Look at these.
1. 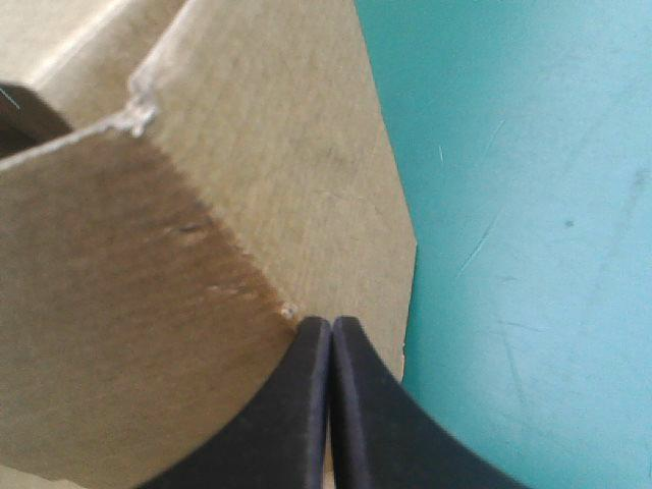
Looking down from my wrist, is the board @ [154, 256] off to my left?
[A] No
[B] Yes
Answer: B
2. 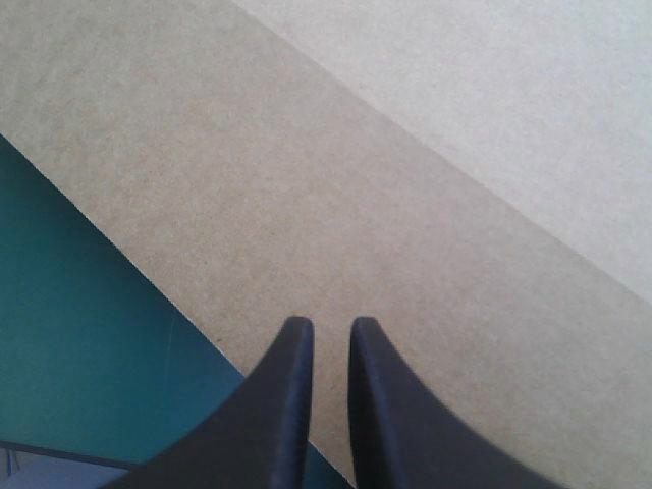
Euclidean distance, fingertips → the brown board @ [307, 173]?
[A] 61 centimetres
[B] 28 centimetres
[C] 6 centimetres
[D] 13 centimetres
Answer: C
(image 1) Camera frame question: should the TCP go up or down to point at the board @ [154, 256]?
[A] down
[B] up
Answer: B
